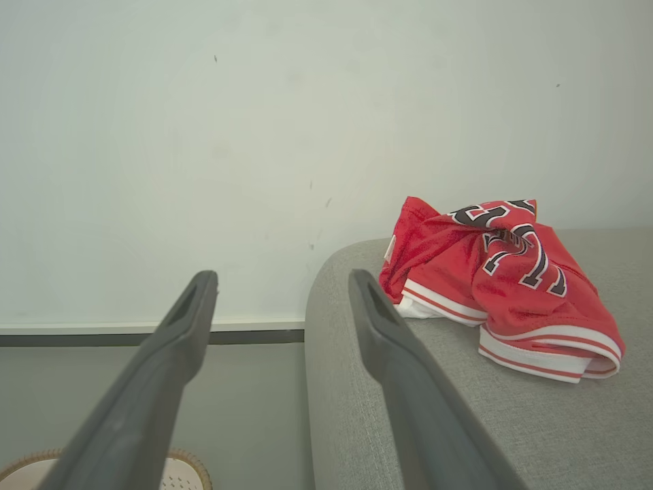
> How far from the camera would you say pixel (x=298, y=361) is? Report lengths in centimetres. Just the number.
70.9
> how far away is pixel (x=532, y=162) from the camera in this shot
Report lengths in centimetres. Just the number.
62.3
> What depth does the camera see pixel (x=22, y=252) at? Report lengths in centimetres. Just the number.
60.4
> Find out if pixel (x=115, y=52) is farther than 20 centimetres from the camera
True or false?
True.
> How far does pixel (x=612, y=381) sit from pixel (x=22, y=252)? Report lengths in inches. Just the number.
36.1
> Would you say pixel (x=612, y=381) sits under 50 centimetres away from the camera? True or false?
True.
